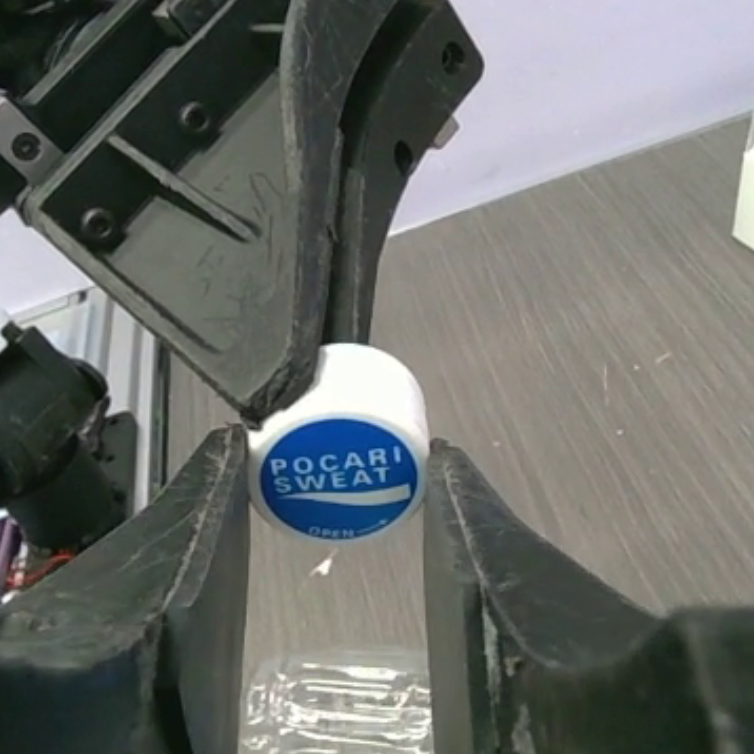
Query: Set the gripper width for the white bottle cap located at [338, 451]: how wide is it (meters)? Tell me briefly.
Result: Edge to edge, the white bottle cap located at [338, 451] spans 0.026 m.
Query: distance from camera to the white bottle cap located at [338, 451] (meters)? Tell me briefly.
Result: The white bottle cap located at [338, 451] appears at a camera distance of 0.134 m.
